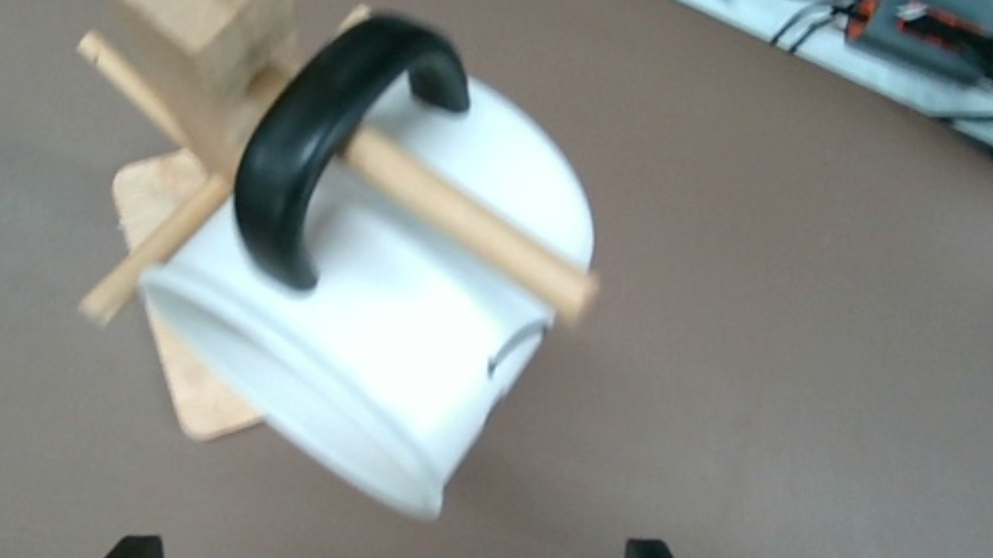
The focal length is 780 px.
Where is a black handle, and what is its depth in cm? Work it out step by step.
Pixel: (313, 117)
Opposite edges: (246, 249), (432, 33)
Apparent size = √((432 - 246)² + (249 - 33)²) = 285 px
Physical size ≈ 5.5 cm
Depth = focal length · physical size / apparent size = 780 · 5.5 / 285 = 15.1 cm
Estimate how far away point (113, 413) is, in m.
0.44
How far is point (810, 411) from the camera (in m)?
0.50
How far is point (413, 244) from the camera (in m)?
0.17
